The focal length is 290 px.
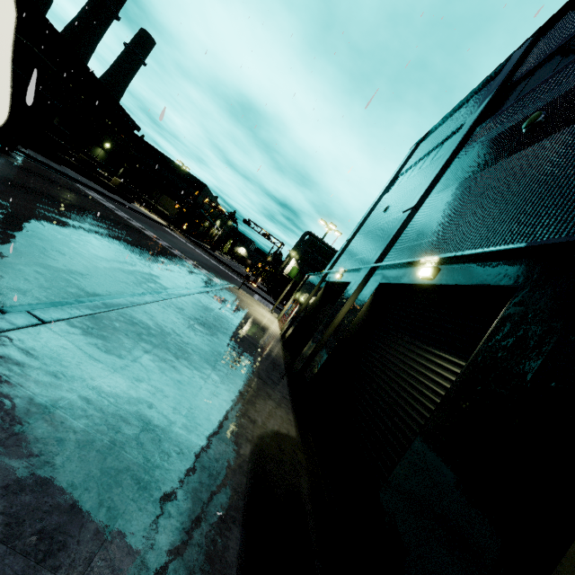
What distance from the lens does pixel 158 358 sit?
18.5ft

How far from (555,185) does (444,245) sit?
225cm

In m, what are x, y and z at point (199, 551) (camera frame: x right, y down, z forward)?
(-0.84, 2.53, 2.75)

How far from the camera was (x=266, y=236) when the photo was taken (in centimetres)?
4966

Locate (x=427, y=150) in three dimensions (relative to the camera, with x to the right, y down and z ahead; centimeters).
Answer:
(727, -713, 1497)

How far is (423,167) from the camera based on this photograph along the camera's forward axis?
13266 millimetres

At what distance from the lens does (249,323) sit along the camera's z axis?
15062 mm

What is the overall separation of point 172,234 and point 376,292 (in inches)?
1523

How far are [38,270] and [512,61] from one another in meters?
16.2

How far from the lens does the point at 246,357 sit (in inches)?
371

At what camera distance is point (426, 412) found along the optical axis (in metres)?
4.43

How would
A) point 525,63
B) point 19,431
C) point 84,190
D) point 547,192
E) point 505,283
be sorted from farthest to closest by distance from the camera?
1. point 84,190
2. point 525,63
3. point 547,192
4. point 505,283
5. point 19,431

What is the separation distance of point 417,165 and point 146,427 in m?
16.8

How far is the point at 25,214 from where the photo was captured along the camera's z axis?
29.8ft

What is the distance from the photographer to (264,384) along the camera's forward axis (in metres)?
8.11

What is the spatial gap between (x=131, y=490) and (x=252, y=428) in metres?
2.87

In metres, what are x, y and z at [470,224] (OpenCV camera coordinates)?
(3.91, -1.35, 6.15)

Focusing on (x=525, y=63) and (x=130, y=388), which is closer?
(x=130, y=388)

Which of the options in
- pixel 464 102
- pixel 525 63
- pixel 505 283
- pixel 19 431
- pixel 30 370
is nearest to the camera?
pixel 19 431

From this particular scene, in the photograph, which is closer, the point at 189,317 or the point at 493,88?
the point at 189,317

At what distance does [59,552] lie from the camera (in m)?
2.09

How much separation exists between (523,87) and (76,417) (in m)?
13.3
